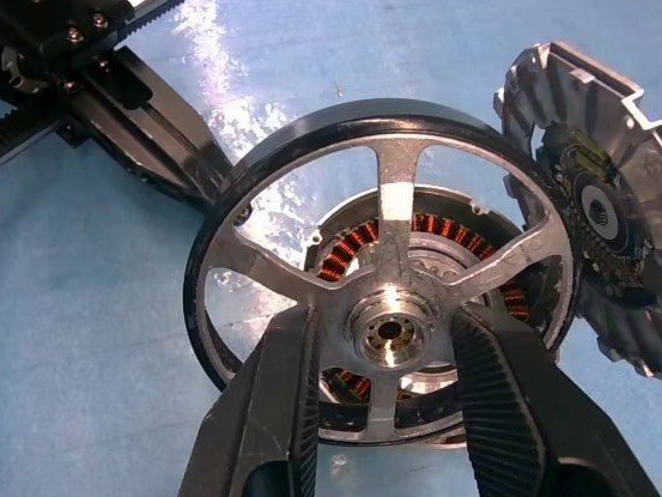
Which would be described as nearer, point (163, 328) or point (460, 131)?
point (460, 131)

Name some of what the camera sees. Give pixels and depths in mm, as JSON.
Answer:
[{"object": "spoked rotor", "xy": [314, 132], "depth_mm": 84}]

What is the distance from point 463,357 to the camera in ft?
0.286

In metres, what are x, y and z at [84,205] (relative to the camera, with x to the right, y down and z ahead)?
(-0.105, -0.018, 0.202)

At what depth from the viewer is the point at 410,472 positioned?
0.174 metres

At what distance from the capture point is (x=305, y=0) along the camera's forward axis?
276 millimetres

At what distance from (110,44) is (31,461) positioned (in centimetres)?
15.3

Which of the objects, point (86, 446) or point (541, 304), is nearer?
point (541, 304)

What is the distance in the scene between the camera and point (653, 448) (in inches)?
7.55

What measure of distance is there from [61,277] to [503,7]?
0.290m

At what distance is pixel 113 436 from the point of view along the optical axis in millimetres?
166

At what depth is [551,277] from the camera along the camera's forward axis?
0.101 metres

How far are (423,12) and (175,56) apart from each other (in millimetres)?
146

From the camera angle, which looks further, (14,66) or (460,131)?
(14,66)

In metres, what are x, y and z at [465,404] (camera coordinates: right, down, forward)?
(0.025, 0.029, 0.086)

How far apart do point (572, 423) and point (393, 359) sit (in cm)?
4.2

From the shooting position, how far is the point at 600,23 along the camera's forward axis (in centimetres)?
30.4

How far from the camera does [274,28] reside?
26.3 centimetres
